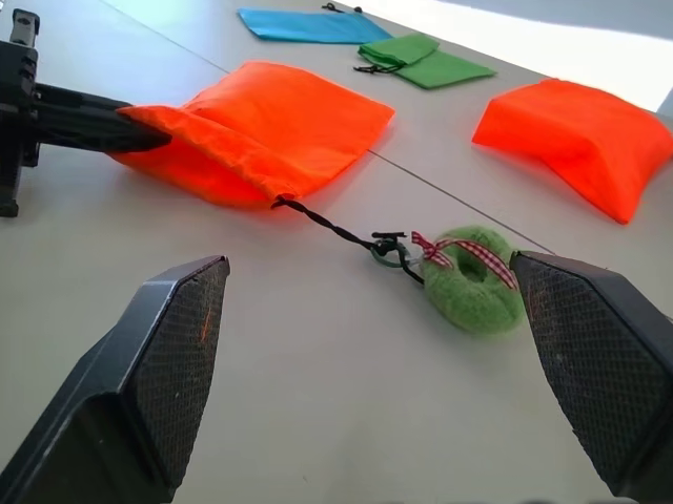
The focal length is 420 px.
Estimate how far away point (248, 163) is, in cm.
23.4
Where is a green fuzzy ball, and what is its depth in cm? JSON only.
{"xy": [468, 294], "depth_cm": 19.1}
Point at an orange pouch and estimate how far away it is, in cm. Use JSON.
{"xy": [602, 142], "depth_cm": 31.6}
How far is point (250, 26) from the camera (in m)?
0.55
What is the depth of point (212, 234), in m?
0.24
